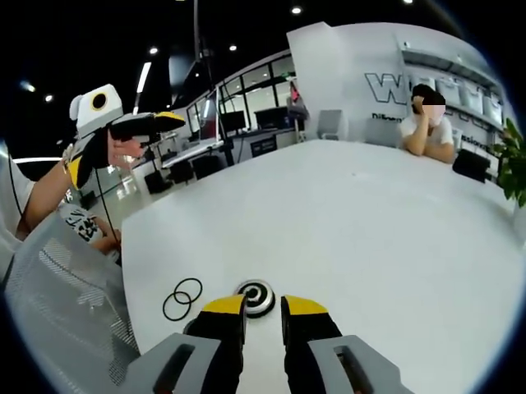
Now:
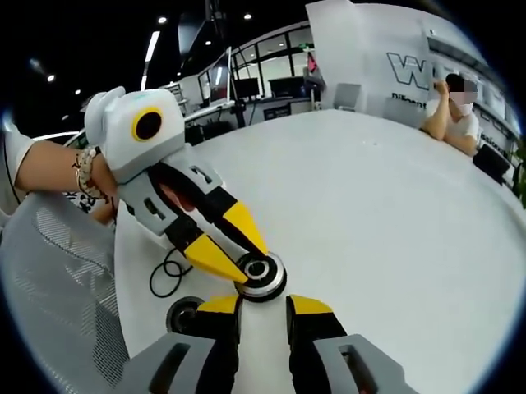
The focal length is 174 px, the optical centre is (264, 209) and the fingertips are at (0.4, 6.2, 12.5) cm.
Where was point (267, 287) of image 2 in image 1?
[260, 306]
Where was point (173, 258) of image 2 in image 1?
[182, 289]
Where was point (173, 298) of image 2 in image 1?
[185, 321]
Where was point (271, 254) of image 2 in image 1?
[262, 282]
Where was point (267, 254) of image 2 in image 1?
[259, 281]
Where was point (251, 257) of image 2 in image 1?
[246, 285]
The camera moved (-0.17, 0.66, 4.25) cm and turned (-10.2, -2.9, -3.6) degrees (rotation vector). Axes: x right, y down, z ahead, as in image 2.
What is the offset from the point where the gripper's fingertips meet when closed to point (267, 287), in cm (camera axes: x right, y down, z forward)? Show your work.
Same point in image 1: (260, 306)
Lens distortion: too large to triangulate
Estimated depth ≈ 11.8 cm
Right of the camera ≈ 0.2 cm
Down from the camera ≈ 5.7 cm
From the fingertips = (right, down, depth) − fingertips = (0.2, 5.7, 11.8) − (0.4, 6.2, 12.5) = (-0.2, -0.5, -0.7) cm
Between the fingers? yes
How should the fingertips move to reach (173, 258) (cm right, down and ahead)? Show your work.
Same point in image 1: (182, 289)
Lens distortion: too large to triangulate
Estimated depth ≈ 17.3 cm
Right of the camera ≈ -10.3 cm
Down from the camera ≈ 5.5 cm
From the fingertips = (right, down, depth) − fingertips = (-10.3, 5.5, 17.3) − (0.4, 6.2, 12.5) = (-10.7, -0.7, 4.8) cm
Between the fingers? no
